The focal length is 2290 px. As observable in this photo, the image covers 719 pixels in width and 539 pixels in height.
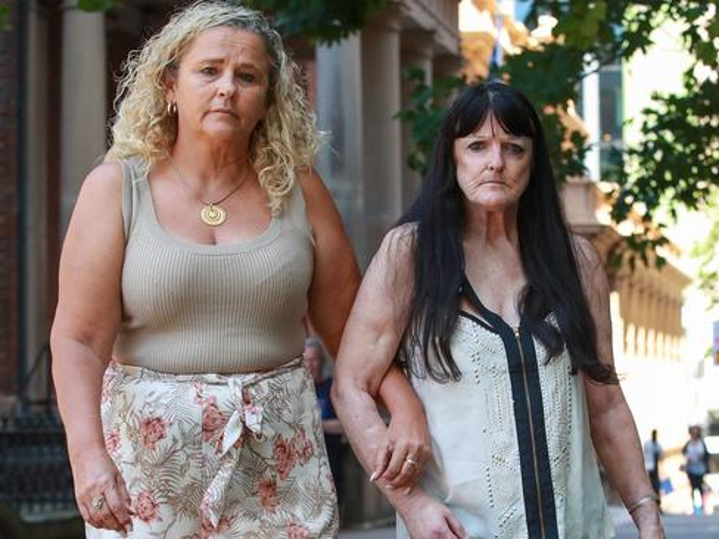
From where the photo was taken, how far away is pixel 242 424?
16.9ft

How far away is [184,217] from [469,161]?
2.24ft

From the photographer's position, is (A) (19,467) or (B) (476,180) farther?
(A) (19,467)

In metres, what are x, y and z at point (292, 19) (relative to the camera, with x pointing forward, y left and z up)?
(15.38, 0.45, 1.68)

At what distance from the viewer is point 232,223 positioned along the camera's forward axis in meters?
5.27

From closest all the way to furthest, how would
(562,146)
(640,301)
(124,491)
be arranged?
(124,491) → (562,146) → (640,301)

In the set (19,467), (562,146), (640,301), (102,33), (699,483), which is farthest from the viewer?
(640,301)

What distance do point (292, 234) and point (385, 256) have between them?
0.23 m

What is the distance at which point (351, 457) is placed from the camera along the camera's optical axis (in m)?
27.2

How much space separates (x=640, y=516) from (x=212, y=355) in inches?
44.9

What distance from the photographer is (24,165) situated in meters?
27.9

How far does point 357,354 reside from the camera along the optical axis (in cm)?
533

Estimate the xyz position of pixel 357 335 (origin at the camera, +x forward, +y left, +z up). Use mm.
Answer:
(5337, 5, -153)

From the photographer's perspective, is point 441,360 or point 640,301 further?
point 640,301

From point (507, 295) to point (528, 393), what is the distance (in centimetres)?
27

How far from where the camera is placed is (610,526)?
536 centimetres

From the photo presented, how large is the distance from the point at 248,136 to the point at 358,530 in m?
21.0

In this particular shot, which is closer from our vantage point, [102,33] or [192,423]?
[192,423]

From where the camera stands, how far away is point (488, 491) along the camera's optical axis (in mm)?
5203

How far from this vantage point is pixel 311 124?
5518mm

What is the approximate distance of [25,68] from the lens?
2806 centimetres

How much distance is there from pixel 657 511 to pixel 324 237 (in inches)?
41.6

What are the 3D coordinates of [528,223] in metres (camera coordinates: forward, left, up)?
(5.47, -0.40, 0.11)
